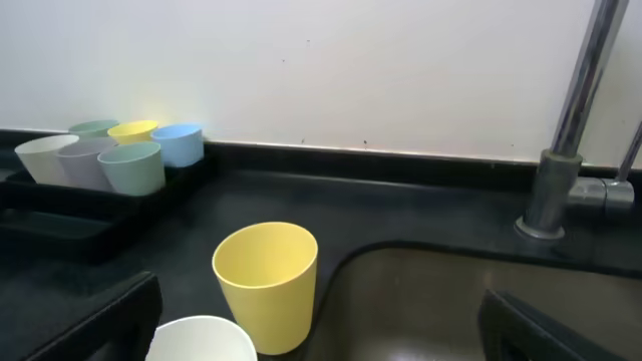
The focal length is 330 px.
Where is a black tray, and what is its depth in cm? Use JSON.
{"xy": [70, 224], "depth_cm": 45.9}
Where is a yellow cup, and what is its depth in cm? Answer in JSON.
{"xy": [264, 261], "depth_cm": 29.2}
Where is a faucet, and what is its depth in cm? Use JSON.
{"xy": [538, 225], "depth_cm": 38.8}
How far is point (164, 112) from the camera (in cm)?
58.6
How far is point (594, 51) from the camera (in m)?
0.32
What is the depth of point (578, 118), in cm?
34.0
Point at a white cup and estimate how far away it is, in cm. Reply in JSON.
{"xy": [36, 151], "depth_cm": 46.6}
